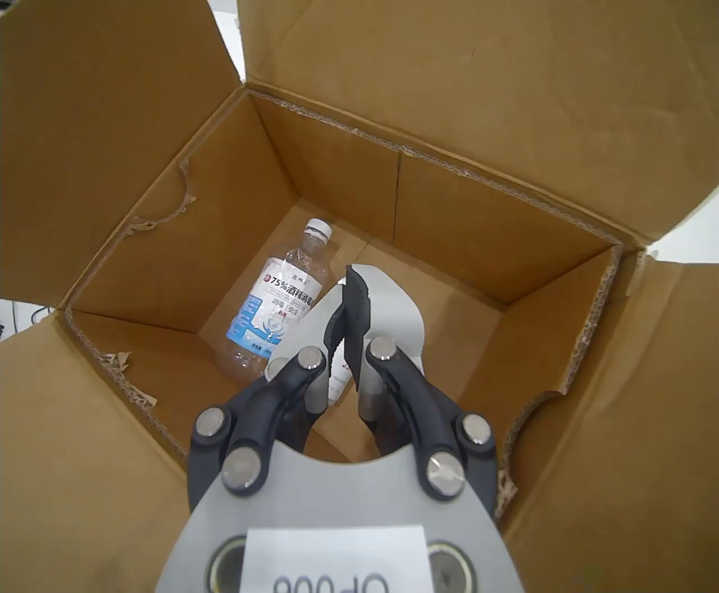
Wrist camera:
pixel x=189, y=236 range from camera (centimetres)	24.5
measured distance pixel x=84, y=332 to pixel x=189, y=236 (centimetres)	10.9
camera-to-pixel x=84, y=332 distance (centimetres)	17.8
pixel x=595, y=310 distance from viewpoint (centimetres)	13.4
real distance pixel x=595, y=310 to pixel x=203, y=33 (centimetres)	29.9
greater camera distance (pixel x=300, y=386, pixel x=165, y=420)	pixel x=165, y=420
sensor-to-pixel x=281, y=211 distance (centimetres)	34.1
